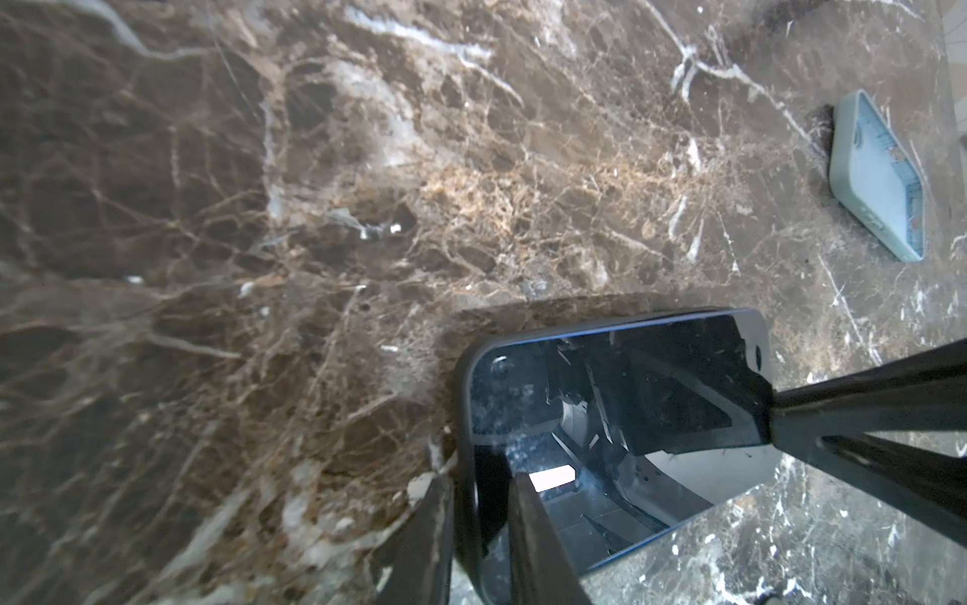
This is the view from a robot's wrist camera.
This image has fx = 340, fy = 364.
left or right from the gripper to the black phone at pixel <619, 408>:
Right.
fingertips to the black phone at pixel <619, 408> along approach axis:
3 centimetres.
